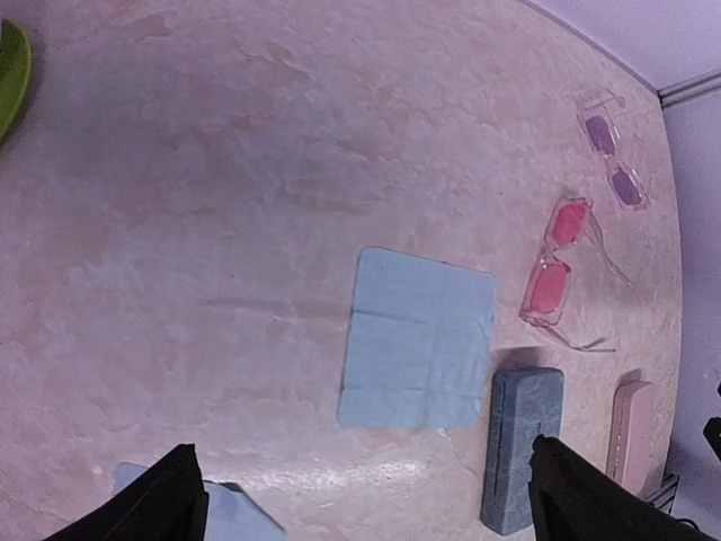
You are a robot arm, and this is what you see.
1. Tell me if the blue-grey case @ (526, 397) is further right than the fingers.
Yes
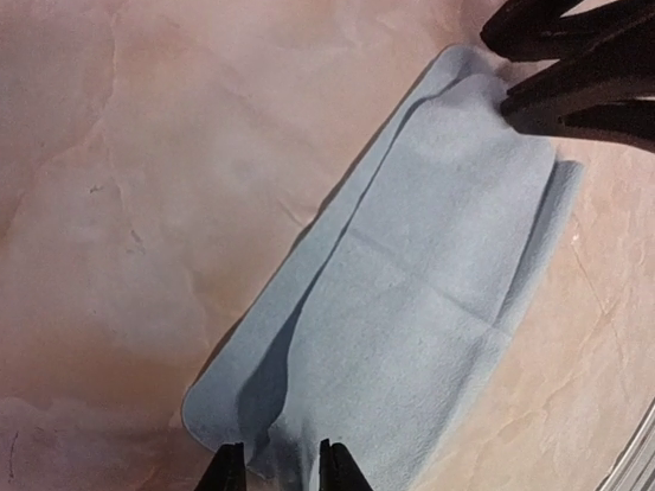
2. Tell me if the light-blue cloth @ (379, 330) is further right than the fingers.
Yes
